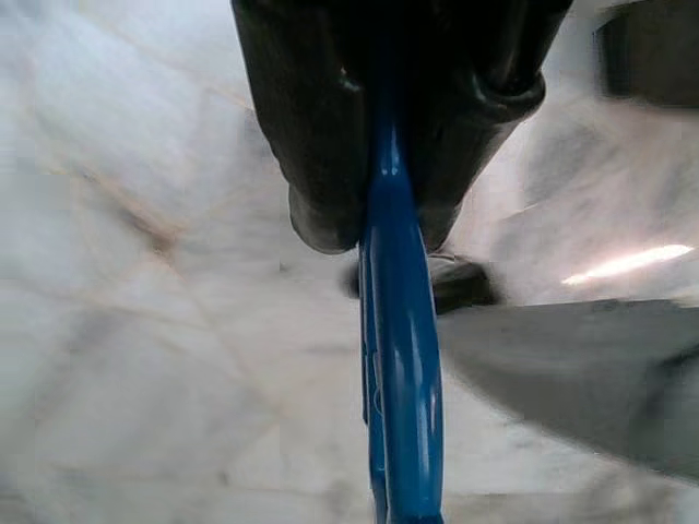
Between point (140, 284) and point (275, 504), the one closer to the camera is point (140, 284).
A straight line from point (632, 140) to point (341, 475) would be 89.0 cm long.
In the depth comparison of point (83, 135) and point (525, 177), the closer one is point (83, 135).
Judging by eye, point (632, 140) is 84.3 cm from the camera.
